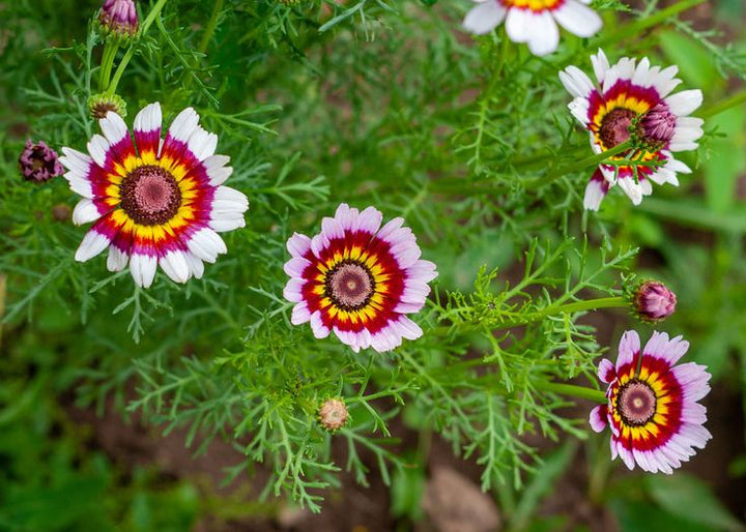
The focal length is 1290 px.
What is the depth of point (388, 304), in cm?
45.8
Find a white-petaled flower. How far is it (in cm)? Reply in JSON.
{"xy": [153, 196], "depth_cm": 44.2}
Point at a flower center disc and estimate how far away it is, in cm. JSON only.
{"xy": [150, 196], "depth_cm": 44.1}
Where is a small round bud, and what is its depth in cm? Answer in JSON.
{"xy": [657, 126], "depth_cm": 43.3}
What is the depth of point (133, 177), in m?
0.440
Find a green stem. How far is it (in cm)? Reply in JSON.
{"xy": [545, 313], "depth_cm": 45.6}
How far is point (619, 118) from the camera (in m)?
0.479
